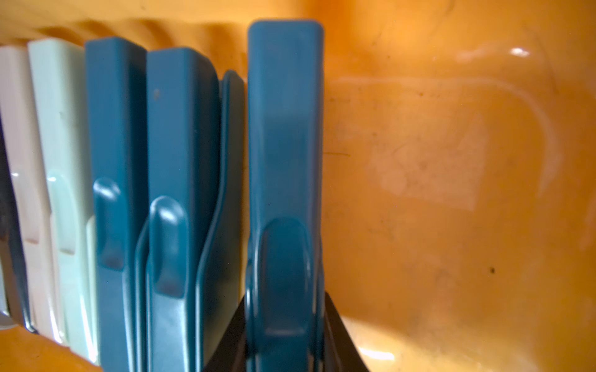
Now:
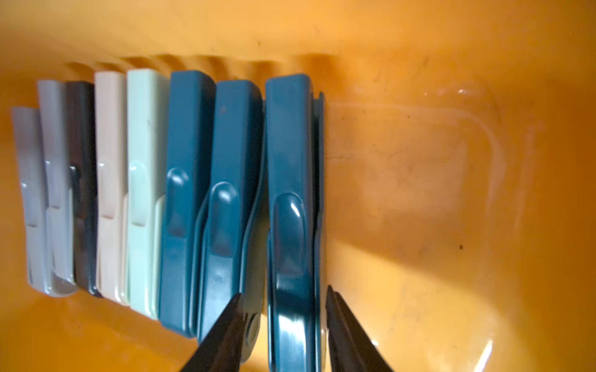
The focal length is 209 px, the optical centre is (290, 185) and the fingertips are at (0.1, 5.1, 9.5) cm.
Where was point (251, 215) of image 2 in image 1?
[209, 238]
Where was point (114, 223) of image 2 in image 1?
[40, 249]
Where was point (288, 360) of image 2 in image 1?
out of view
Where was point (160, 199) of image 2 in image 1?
[91, 218]
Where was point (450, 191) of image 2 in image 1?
[480, 195]
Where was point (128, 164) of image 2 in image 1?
[45, 173]
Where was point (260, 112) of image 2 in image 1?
[212, 94]
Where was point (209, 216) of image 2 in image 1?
[151, 243]
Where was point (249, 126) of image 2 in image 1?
[195, 116]
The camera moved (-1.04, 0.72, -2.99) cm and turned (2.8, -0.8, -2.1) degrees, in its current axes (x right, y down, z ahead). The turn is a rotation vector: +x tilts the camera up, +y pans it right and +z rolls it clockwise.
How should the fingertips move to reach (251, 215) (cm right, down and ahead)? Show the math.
Same point in image 1: (209, 238)
Lens distortion: small
Corrected for the turn = (209, 238) rotated by (-2.8, 0.8, 2.1) degrees = (209, 246)
Shift in x = 209 - 251 = -42 px
Pixels from centre = 209 - 290 = -81 px
Depth = (focal length * move right - pixels from centre * move ahead) / shift = (209 * (-1.04) - (-81) * (-2.99)) / (-42) = (-217.36 - 242.19) / (-42) = -459.55 / (-42) = 10.9 cm
Right of the camera ~ -2.0 cm
Down from the camera ~ 1.4 cm
From the fingertips = (right, down, depth) - fingertips = (-2.0, 1.4, 10.9) - (0.1, 5.1, 9.5) = (-2.1, -3.7, 1.4) cm
Would closing now pinch that exact spot? no
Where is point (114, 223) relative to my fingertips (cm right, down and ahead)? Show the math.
Same point in image 1: (40, 249)
Lens distortion: small
Corrected for the turn = (40, 249) rotated by (-2.8, 0.8, 2.1) degrees = (41, 250)
Shift in x = 41 - 114 = -73 px
Pixels from centre = 41 - 290 = -249 px
Depth = (focal length * move right - pixels from centre * move ahead) / shift = (209 * (-1.04) - (-249) * (-2.99)) / (-73) = (-217.36 - 744.51) / (-73) = -961.87 / (-73) = 13.2 cm
Right of the camera ~ -11.2 cm
Down from the camera ~ 2.2 cm
From the fingertips = (right, down, depth) - fingertips = (-11.2, 2.2, 13.2) - (0.1, 5.1, 9.5) = (-11.3, -2.9, 3.7) cm
Would closing now pinch that exact spot? no
